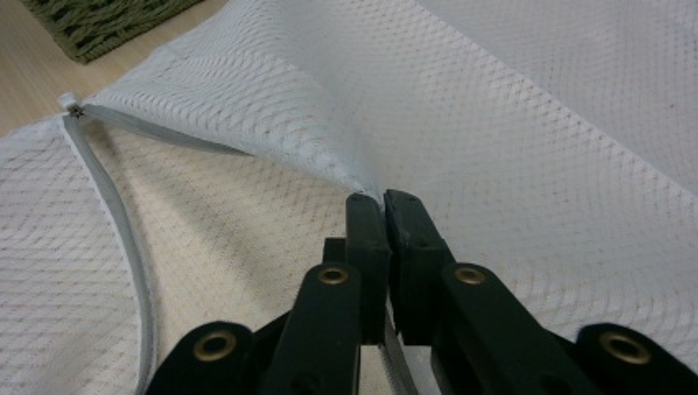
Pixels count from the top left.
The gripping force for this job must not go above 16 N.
Could you figure out which of the spot at pixel [129, 239] and the spot at pixel [387, 214] is farther away?
Answer:
The spot at pixel [129, 239]
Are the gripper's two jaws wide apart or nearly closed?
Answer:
Nearly closed
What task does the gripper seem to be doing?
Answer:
Opening or closing a mesh bag's zipper
For this photo, is the spot at pixel [453, 313] or the spot at pixel [228, 315] closer to the camera?
Answer:
The spot at pixel [453, 313]
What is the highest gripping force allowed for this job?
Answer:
16 N
From the camera, how far is the zipper seen at [124, 239]? Use metres.
Answer:
0.173 meters
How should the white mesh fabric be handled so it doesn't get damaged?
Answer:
Grip it lightly by its edge and pull gently so the mesh doesn't snag or tear.
